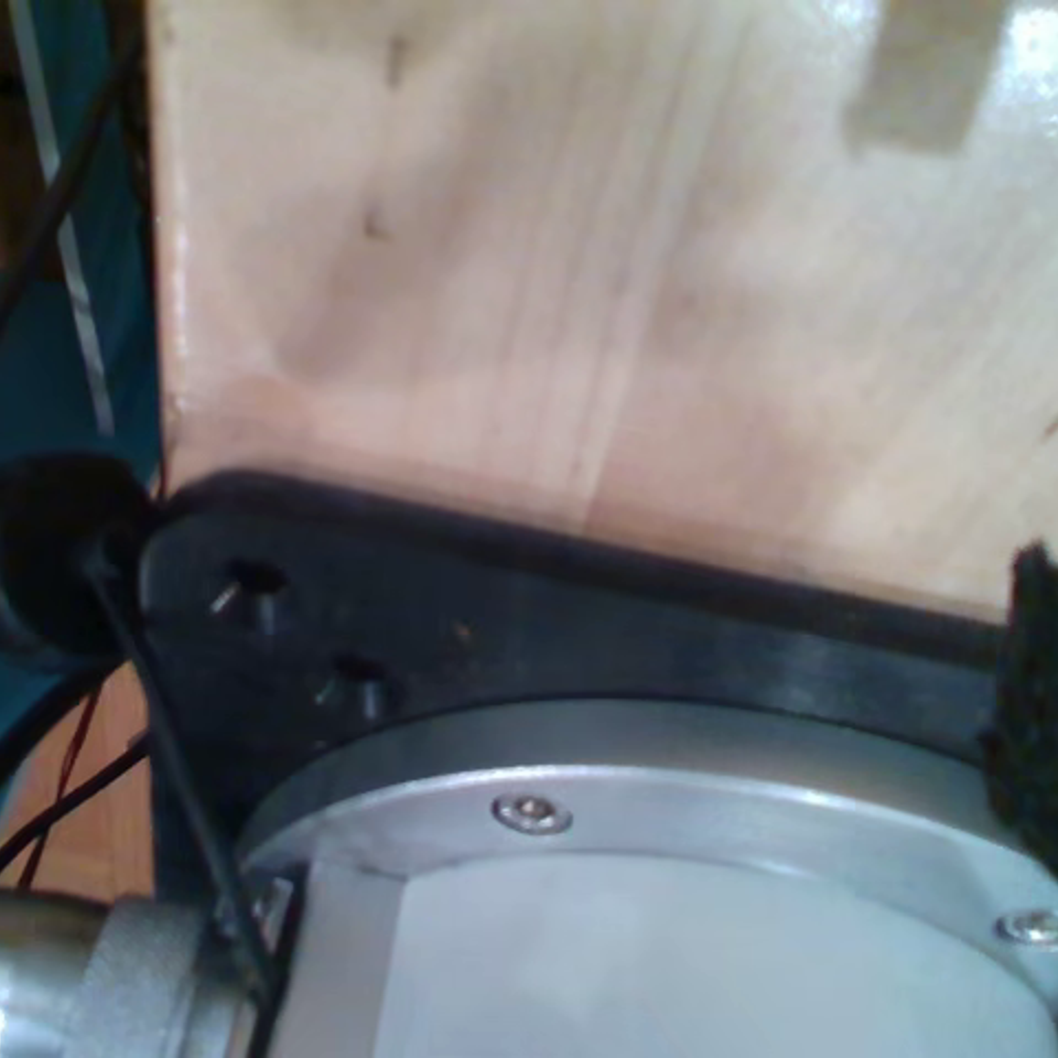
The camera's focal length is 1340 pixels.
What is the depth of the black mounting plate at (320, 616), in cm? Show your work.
Actual size: about 6.9 cm
Edge pixels: (159, 661), (843, 594)
Size in the image = sqrt((843 - 159)^2 + (661 - 594)^2) = 687 px
Depth = focal length * actual size / size in the image = 1340 * 6.9 / 687 = 13.5 cm
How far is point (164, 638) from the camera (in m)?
0.140
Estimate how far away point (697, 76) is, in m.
0.089
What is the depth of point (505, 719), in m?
0.138
